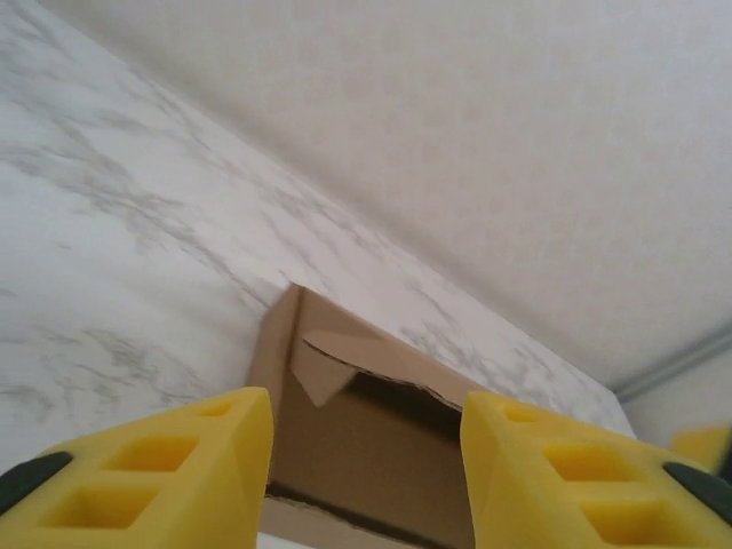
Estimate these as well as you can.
[request] Give me the depth of the paper box located at <366, 452>. Measure in cm. Round it.
[reply] 35 cm.
[request] Does the camera see pixel <208, 122> from a shorter distance than pixel <630, 469>?
[reply] No.
[request] Tell me the distance from the viewpoint to pixel <295, 255>. Measure in cm. Round it.
[reply] 46 cm.
[request] Any idea how far pixel <630, 469> is from the paper box located at <366, 452> (cm)? Round it.
[reply] 31 cm.
[request] Tell me how far into the scene pixel <456, 68> sits, measured from the camera. Measure in cm. Round it.
[reply] 51 cm.
[request] So how far away from us is pixel <731, 204> in this picture (cm)? Round it.
[reply] 62 cm.
